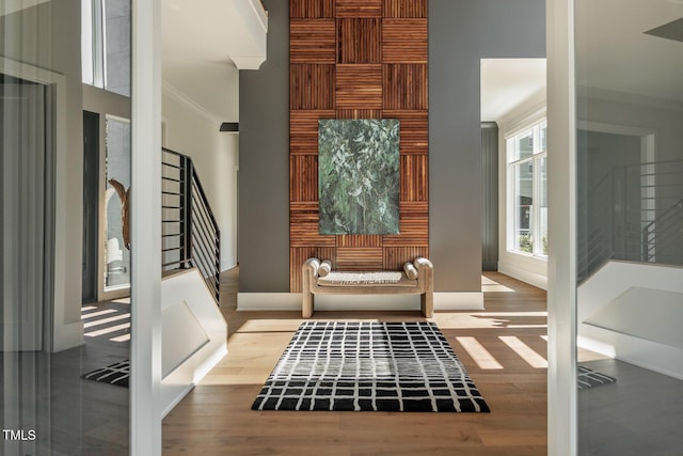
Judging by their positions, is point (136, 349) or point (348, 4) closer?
point (136, 349)

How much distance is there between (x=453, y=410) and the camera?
2389 mm

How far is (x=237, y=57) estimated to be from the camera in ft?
16.4

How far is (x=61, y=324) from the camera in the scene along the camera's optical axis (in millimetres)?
1176

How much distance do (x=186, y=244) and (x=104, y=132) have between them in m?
1.86

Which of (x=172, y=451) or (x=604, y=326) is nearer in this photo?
(x=604, y=326)

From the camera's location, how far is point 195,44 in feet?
15.5

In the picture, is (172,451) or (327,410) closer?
(172,451)

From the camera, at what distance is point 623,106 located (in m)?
1.27

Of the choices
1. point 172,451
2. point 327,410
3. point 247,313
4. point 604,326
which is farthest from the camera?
point 247,313

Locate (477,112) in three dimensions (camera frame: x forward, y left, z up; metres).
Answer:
(5.16, -1.56, 1.32)

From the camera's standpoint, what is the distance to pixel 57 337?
116 centimetres

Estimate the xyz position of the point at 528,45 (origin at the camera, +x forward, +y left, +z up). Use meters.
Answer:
(5.18, -2.16, 2.10)

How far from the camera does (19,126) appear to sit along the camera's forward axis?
3.43 ft

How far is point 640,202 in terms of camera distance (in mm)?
1209

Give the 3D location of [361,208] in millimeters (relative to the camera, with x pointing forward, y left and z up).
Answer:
(5191, -228, 221)

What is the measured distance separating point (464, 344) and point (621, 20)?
289 cm

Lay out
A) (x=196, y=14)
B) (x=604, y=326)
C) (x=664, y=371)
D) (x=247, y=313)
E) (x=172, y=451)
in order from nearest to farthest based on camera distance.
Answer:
1. (x=664, y=371)
2. (x=604, y=326)
3. (x=172, y=451)
4. (x=196, y=14)
5. (x=247, y=313)

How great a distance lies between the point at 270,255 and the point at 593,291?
418 centimetres

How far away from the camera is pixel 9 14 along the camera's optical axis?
1.01 metres

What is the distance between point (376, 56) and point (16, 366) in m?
4.92

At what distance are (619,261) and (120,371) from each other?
1.54 meters

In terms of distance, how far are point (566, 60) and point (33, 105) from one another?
1.56 m
